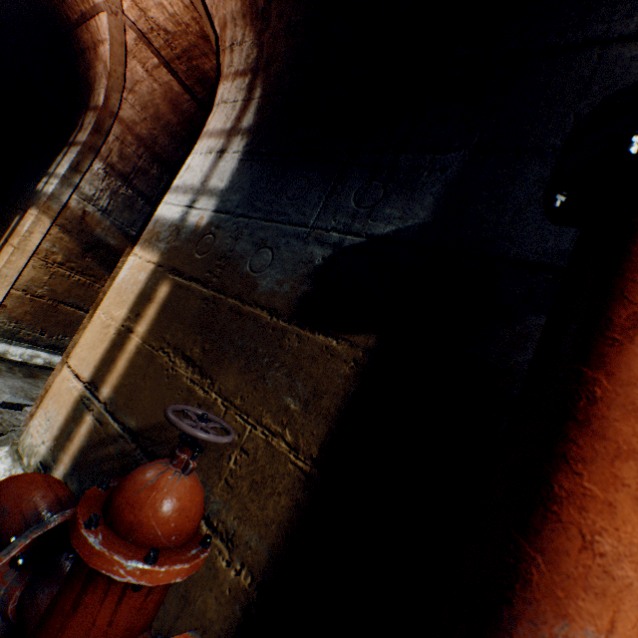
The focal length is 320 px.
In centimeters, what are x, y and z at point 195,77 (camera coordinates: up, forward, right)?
(220, 290, -112)

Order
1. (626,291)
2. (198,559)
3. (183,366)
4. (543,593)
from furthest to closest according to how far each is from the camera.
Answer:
(183,366) → (198,559) → (626,291) → (543,593)

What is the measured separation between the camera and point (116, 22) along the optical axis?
2.56 meters

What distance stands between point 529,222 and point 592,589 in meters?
0.72

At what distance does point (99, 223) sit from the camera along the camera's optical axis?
10.3ft

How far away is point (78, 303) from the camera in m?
3.20

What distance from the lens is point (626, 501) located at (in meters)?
0.41

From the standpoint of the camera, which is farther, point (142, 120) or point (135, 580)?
point (142, 120)

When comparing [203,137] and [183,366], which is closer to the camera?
[183,366]

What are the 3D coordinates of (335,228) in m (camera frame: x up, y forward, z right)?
(0.31, 1.09, 0.06)

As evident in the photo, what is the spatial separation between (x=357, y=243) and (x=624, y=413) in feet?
2.47

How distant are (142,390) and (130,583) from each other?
668 mm

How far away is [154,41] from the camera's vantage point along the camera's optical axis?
8.75ft

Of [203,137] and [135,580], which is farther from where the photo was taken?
[203,137]

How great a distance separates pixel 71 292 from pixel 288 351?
10.4 feet

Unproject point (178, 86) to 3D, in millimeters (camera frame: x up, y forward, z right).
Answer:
(2178, 2984, -1310)

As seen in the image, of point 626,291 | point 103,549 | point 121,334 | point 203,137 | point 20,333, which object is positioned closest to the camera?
point 626,291

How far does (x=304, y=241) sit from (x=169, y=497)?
34.1 inches

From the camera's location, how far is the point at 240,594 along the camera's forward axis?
31.4 inches

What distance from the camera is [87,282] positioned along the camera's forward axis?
3.21 m

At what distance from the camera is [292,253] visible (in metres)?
1.14

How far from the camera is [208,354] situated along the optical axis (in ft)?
3.82

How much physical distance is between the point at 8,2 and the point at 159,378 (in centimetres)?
467
